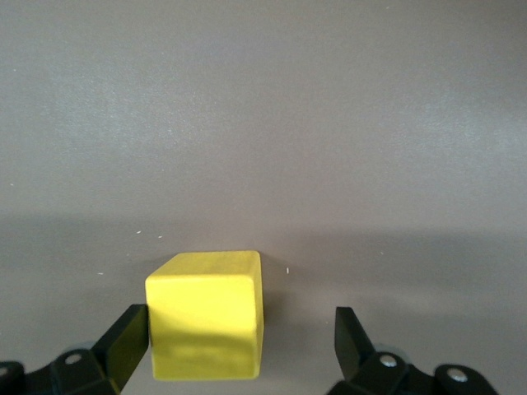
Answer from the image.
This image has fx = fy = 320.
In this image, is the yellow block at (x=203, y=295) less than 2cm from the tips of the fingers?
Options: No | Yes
No
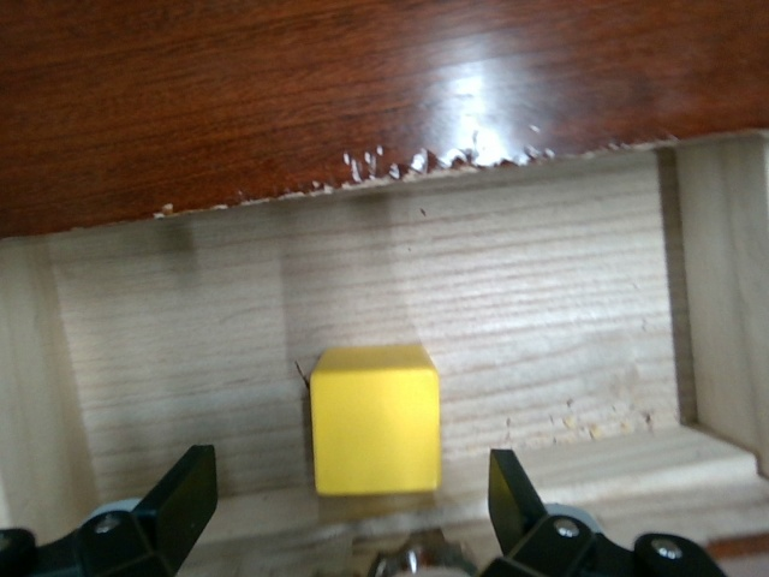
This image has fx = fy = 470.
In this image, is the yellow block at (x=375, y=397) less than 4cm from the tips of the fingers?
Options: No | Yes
Yes
